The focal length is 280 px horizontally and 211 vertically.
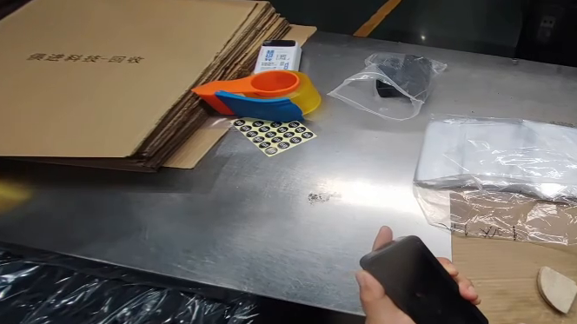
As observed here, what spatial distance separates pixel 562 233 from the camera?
0.245 m

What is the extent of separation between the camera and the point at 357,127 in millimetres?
528

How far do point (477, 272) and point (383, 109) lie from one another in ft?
1.296

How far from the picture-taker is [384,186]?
0.425m

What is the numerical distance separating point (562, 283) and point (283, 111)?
22.04 inches

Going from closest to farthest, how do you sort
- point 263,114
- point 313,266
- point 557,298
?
point 557,298 < point 313,266 < point 263,114

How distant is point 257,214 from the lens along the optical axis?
1.602ft

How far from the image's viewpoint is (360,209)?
0.417m

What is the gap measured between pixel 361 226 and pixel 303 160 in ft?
0.621

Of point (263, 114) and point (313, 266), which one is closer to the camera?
point (313, 266)

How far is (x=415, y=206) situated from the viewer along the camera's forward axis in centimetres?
38.0

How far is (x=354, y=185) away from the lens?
45.0cm

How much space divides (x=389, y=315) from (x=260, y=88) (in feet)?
1.784

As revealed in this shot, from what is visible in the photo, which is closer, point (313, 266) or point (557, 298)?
point (557, 298)

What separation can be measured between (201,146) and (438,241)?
1.482ft

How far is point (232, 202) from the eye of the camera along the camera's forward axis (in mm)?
523

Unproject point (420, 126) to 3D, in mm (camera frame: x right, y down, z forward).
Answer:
(198, -93, 470)

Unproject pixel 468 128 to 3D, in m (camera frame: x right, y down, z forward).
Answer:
(0.257, -0.087, 0.406)

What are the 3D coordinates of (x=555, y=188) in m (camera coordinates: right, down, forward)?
(0.322, 0.034, 0.265)

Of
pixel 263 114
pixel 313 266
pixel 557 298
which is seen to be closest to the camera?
pixel 557 298

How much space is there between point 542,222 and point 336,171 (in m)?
0.336

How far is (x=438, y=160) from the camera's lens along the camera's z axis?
0.393 m

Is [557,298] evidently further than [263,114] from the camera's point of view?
No
